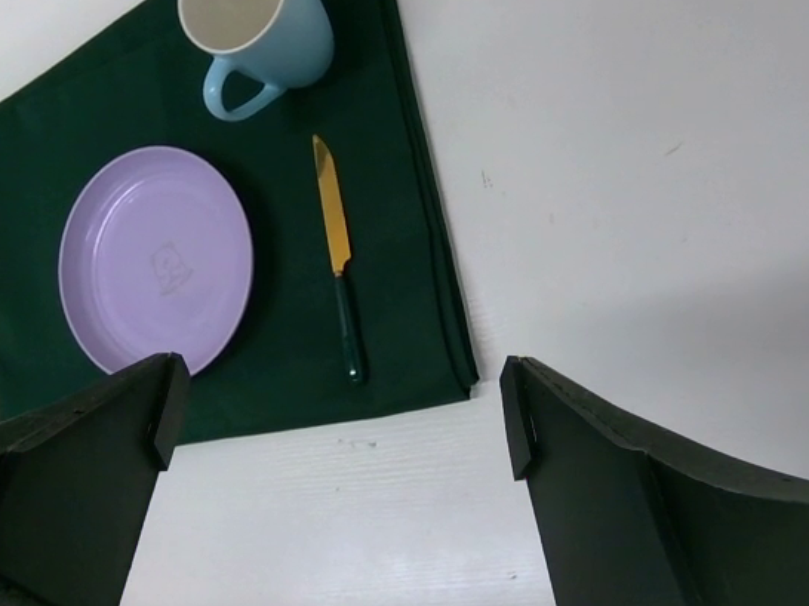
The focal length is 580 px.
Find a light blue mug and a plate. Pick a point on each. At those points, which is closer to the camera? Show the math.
Light blue mug: pixel (251, 8), depth ~ 40.5 cm
Plate: pixel (154, 257), depth ~ 50.6 cm
Comparison: 40.5 < 50.6
Closer to the camera: light blue mug
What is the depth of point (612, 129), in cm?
38.7
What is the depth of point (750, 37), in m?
0.360
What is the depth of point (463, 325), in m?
0.412
